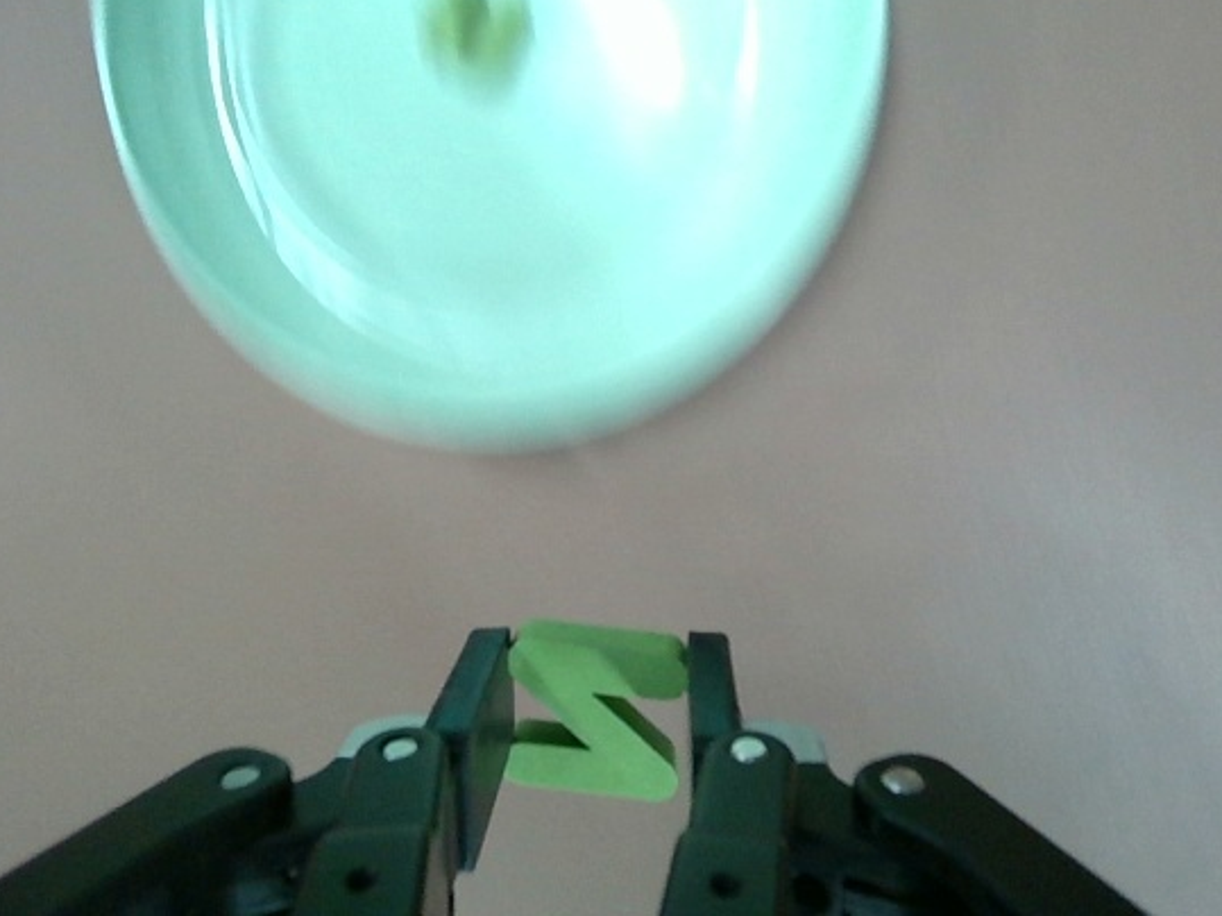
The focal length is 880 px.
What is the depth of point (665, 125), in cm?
22.5
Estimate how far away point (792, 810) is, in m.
0.106
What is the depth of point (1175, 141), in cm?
21.7
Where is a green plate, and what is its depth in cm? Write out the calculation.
Pixel: (495, 112)
Edge pixels: (116, 138), (869, 138)
Span in the image = 869 - 116 = 753 px
True span ≈ 19.2 cm
Distance from the camera = focal length × true span / span in the image = 880 × 19.2 / 753 = 22.4 cm
